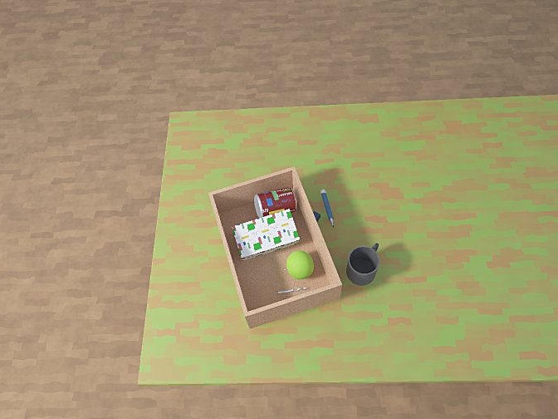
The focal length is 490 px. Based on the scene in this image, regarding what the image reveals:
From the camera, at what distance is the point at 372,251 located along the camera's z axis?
133.9cm

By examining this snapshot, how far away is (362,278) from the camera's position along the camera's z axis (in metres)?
1.324

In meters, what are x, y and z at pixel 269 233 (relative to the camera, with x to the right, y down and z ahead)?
(-0.027, 0.067, 1.384)

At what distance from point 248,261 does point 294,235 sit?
158mm

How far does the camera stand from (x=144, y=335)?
1345 millimetres

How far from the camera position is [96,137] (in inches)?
99.21

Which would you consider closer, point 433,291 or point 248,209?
point 433,291

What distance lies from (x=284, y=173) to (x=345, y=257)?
300mm

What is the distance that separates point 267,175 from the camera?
142.2cm

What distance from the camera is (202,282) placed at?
1.408 m

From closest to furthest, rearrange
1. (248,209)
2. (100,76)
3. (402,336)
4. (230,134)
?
(402,336) → (248,209) → (230,134) → (100,76)

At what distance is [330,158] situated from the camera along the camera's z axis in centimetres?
158.1

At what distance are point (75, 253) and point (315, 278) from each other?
1.316 m

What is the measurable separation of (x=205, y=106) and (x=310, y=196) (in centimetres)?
126.1

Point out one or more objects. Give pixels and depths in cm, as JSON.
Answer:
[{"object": "mug", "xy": [363, 264], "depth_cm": 140.2}, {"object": "marker", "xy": [327, 206], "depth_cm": 148.3}, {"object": "can", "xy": [275, 202], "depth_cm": 139.6}, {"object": "box", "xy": [266, 234], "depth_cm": 138.2}]

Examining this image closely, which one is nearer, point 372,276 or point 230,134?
point 372,276

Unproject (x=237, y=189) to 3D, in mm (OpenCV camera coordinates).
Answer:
(-121, -56, 1423)

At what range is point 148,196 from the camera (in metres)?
2.338
